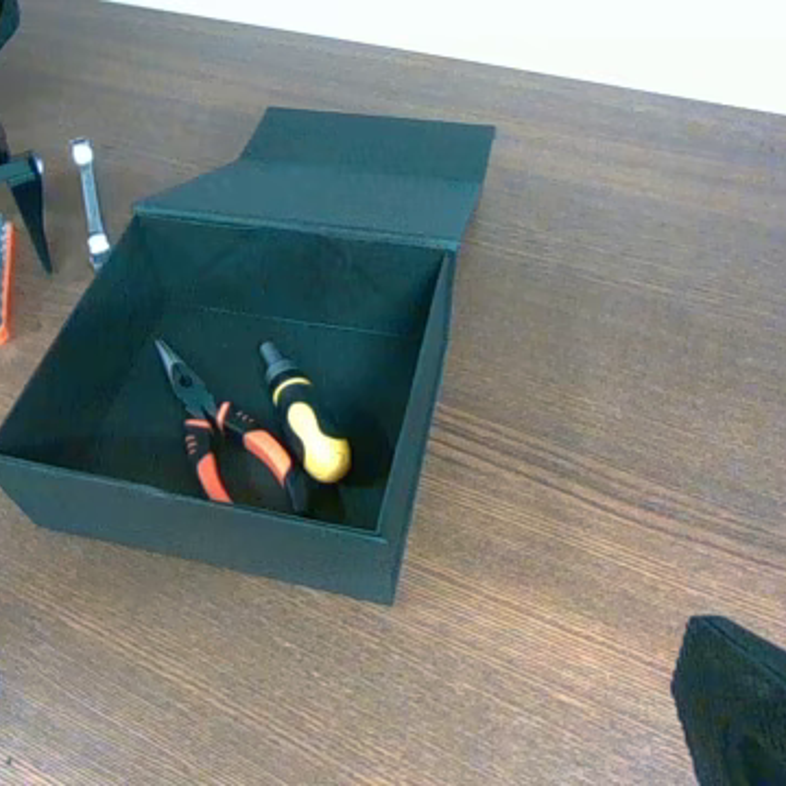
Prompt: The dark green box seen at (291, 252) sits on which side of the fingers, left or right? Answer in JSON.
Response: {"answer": "left"}

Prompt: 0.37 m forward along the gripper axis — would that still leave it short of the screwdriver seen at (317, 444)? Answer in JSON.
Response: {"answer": false}

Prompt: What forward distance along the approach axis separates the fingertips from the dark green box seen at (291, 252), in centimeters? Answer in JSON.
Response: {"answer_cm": 35}

